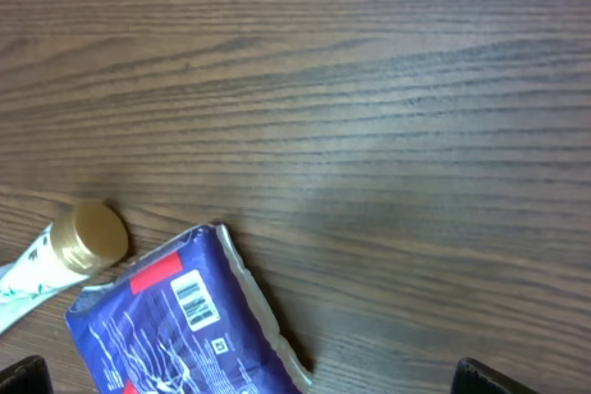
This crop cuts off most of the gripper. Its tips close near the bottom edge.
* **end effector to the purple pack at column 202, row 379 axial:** 4.6 inches
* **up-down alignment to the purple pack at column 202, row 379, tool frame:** 4.5 inches down
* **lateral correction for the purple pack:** left
